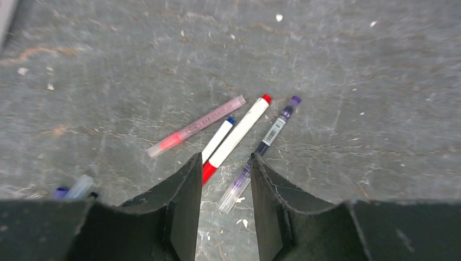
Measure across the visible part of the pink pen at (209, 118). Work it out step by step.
Physical size ~ 11.9 cm
Edges: (148, 154), (244, 99)
Size in pixels = sqrt((244 - 148)**2 + (154 - 99)**2) = 111 px
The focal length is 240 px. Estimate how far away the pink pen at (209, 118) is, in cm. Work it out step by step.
Depth = focal length * physical size / size in pixels = 240 * 11.9 / 111 = 25.7 cm
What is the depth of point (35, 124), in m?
0.29
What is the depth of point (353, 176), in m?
0.23
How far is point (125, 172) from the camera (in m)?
0.27
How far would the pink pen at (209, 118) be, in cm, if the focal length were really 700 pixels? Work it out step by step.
Depth = focal length * physical size / size in pixels = 700 * 11.9 / 111 = 75.0 cm
